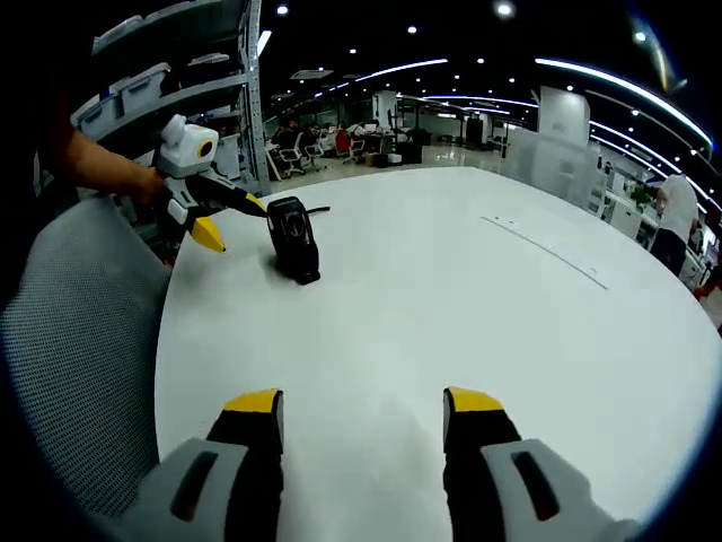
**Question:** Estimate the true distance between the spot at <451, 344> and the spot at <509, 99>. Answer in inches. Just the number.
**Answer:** 265.2

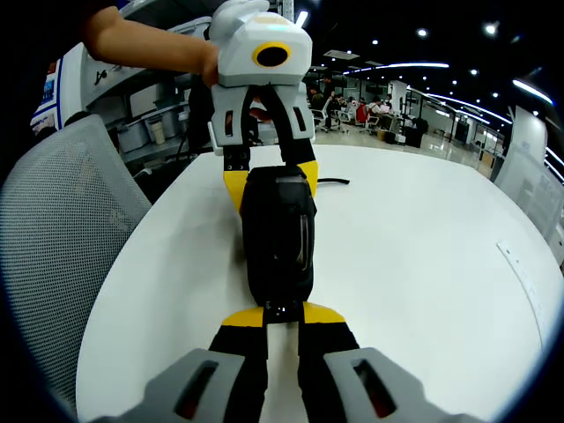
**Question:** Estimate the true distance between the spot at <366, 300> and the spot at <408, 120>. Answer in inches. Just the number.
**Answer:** 202.1

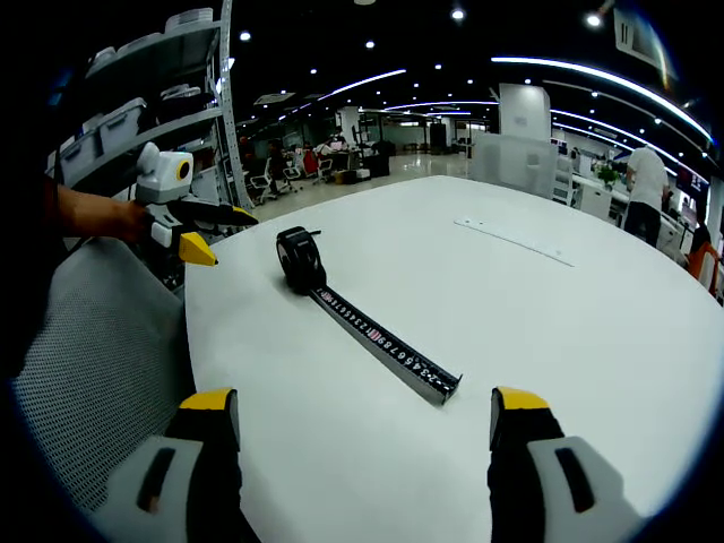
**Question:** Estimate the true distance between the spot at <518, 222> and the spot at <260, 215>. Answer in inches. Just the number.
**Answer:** 141.2

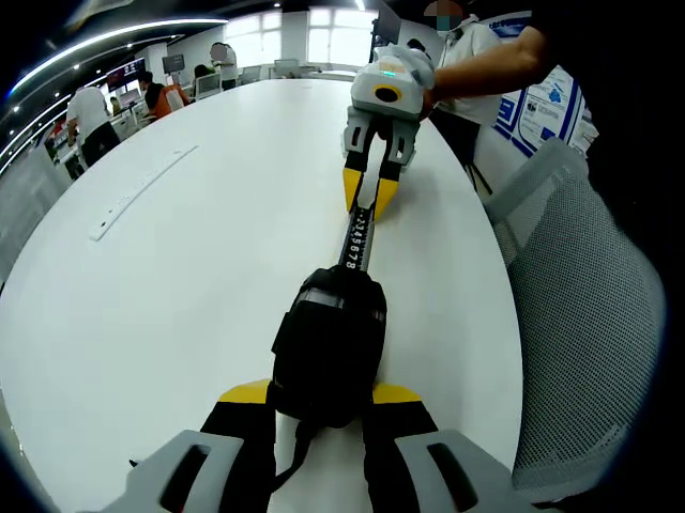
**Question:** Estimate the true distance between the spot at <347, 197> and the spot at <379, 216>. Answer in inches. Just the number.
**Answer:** 1.7

